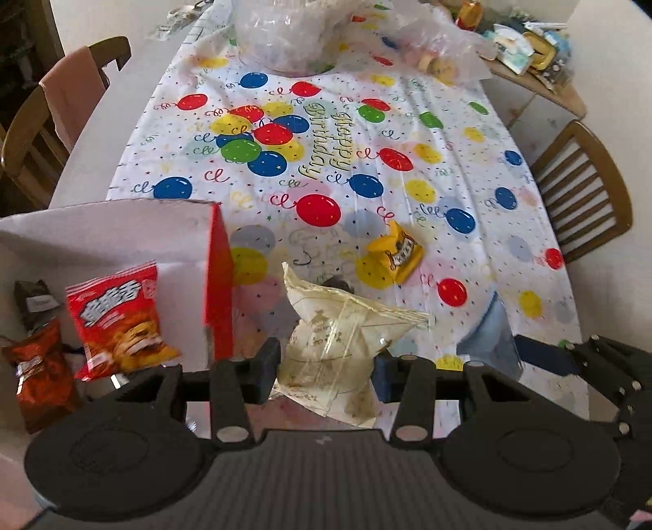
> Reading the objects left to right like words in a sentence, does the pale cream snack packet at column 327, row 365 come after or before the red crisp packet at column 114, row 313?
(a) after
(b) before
(a)
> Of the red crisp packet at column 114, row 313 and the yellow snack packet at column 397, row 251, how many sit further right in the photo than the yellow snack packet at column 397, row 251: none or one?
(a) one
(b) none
(b)
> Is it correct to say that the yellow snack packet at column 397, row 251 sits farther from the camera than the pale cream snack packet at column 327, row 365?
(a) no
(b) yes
(b)
